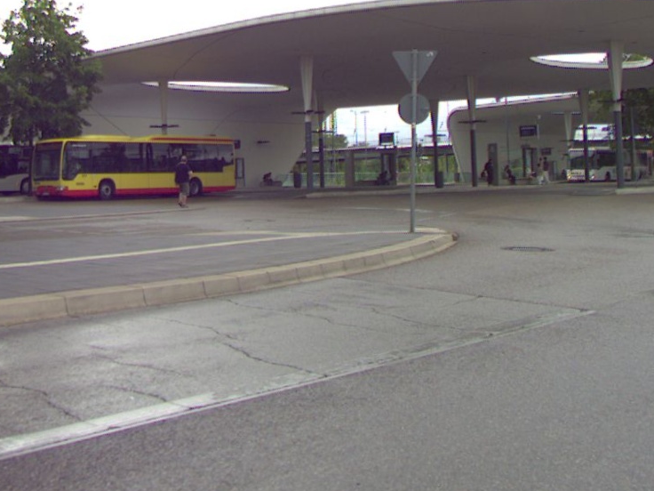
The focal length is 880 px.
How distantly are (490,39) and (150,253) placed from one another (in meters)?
33.9

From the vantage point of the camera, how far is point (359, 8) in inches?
1433

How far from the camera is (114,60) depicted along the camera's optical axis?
45.2 m

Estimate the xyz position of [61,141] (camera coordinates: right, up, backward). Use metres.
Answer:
(-11.88, 4.40, -38.67)

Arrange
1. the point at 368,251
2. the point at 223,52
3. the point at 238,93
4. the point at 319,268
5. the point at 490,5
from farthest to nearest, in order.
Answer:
1. the point at 238,93
2. the point at 223,52
3. the point at 490,5
4. the point at 368,251
5. the point at 319,268

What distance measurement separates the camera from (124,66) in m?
46.1

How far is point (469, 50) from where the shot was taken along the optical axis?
153 feet

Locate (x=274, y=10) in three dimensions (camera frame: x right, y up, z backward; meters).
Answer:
(-2.19, 9.71, -37.93)

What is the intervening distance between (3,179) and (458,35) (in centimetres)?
2508

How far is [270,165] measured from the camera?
7323 centimetres

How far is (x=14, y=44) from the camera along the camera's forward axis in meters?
38.7

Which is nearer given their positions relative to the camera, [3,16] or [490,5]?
[490,5]

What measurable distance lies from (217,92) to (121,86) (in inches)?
388

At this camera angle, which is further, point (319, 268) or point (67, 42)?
point (67, 42)

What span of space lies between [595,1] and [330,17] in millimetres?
10159

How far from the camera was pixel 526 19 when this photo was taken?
127ft

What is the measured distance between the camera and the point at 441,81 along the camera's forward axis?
201 feet

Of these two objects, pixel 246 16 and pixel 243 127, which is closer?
pixel 246 16

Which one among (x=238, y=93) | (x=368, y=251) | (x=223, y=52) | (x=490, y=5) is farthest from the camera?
(x=238, y=93)

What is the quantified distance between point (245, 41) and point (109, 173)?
8735 mm

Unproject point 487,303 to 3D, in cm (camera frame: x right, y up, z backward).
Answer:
(154, -54, -972)

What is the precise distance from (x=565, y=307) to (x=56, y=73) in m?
36.8

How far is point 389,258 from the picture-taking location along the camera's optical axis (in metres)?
13.1
